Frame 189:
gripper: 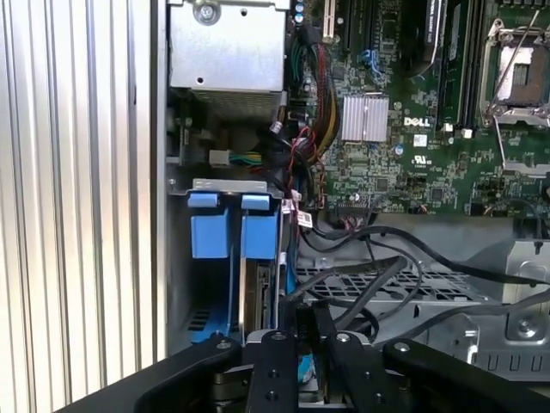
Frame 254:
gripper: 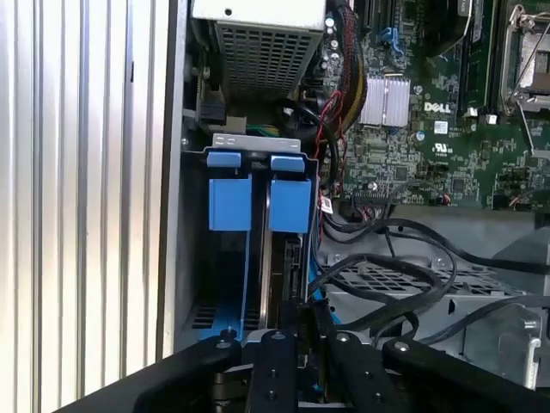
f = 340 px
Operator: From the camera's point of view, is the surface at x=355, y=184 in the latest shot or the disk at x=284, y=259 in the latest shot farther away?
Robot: surface at x=355, y=184 in the latest shot
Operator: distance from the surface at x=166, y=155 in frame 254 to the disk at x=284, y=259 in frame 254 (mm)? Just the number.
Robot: 78
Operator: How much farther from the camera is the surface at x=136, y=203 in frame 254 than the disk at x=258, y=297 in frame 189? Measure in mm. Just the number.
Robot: 94
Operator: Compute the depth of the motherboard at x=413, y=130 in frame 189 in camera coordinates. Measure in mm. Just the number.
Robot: 336
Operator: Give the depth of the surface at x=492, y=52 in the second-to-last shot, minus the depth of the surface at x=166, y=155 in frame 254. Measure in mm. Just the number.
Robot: 171
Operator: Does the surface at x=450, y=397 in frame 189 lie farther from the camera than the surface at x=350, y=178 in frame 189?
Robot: no
